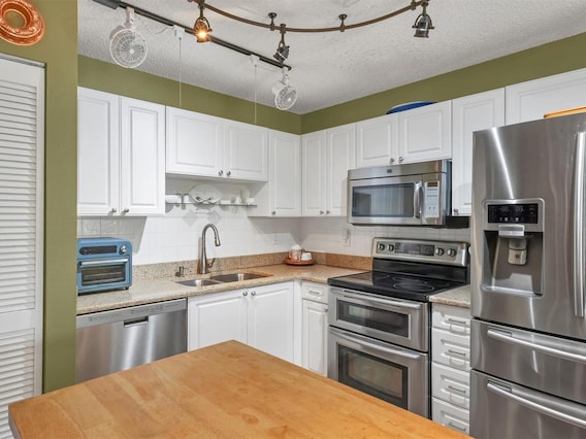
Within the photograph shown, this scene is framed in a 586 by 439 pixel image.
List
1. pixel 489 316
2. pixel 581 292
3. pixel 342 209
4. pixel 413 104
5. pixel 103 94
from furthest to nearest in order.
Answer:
pixel 342 209 > pixel 413 104 > pixel 103 94 > pixel 489 316 > pixel 581 292

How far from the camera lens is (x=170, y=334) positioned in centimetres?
225

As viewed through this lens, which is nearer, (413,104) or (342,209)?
(413,104)

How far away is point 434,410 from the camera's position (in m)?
2.14

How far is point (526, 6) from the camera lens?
1.87m

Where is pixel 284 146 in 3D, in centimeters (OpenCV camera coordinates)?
(-8, -69, 338)

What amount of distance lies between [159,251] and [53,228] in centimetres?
128

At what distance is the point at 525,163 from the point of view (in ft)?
5.56

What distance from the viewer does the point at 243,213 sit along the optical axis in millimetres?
3434

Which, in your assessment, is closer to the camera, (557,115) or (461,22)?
(557,115)

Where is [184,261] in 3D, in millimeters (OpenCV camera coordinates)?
(-915, 351, 2985)

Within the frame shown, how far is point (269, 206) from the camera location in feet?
10.8

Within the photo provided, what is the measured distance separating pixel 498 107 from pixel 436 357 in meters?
1.58

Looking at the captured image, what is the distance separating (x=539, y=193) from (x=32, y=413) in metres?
2.03

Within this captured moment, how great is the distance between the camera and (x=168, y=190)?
9.57ft

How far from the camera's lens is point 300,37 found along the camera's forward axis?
7.14 ft

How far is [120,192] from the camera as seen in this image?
7.64 ft

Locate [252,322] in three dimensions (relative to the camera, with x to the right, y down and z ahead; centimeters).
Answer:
(-31, 78, 271)

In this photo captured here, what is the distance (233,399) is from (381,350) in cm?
163

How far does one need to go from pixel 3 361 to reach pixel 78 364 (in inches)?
17.5

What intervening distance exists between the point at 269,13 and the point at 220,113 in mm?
1354

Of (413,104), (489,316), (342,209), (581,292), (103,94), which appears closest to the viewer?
(581,292)
